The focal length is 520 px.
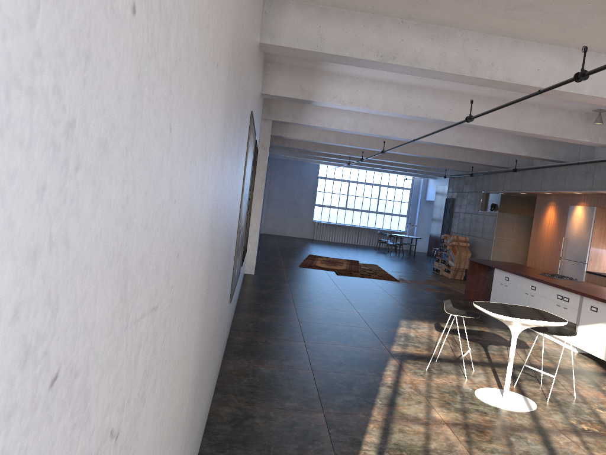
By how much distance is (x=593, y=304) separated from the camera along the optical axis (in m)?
7.71

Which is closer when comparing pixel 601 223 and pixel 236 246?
pixel 236 246

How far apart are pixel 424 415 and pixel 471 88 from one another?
5.80 metres

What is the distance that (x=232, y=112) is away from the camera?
10.4ft

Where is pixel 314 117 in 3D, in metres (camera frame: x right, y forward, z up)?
(-0.24, 11.63, 2.69)

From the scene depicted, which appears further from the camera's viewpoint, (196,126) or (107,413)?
(196,126)

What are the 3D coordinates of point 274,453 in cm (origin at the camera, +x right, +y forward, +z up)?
(-36, 375, -153)

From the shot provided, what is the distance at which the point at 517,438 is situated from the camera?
454 cm

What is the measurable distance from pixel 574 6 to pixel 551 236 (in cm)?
875

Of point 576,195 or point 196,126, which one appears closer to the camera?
point 196,126

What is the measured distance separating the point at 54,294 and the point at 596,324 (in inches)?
324

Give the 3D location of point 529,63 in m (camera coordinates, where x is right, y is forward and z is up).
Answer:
(2.38, 6.13, 2.05)

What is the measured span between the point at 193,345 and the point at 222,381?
2.74 meters

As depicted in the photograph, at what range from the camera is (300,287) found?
10965 mm

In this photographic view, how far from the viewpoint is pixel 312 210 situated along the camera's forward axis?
2494 centimetres

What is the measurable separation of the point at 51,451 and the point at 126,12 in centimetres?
65

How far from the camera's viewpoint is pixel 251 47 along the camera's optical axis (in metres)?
4.30

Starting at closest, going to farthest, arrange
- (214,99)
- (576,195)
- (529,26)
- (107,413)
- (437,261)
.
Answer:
(107,413) < (214,99) < (529,26) < (576,195) < (437,261)

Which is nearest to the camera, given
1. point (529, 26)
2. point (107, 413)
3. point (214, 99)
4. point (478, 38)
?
point (107, 413)

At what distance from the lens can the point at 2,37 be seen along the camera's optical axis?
0.47 m

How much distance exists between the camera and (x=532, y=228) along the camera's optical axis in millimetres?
13818

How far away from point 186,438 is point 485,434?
2923 millimetres

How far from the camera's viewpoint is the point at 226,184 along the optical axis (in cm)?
337
